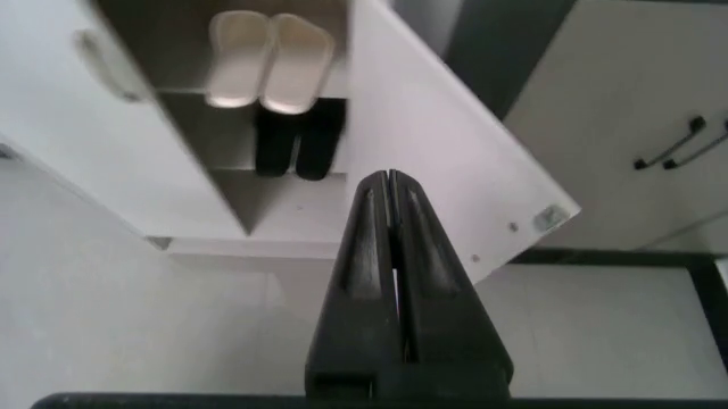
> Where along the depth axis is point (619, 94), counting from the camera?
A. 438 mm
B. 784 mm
A. 438 mm
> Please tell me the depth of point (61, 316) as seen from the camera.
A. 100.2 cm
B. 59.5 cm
A. 100.2 cm
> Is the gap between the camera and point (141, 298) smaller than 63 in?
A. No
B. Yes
B. Yes
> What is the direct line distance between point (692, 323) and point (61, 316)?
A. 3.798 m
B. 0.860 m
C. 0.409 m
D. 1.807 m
D. 1.807 m
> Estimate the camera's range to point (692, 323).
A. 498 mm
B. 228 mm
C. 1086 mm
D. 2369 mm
C. 1086 mm
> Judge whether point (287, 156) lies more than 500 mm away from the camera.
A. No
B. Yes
B. Yes
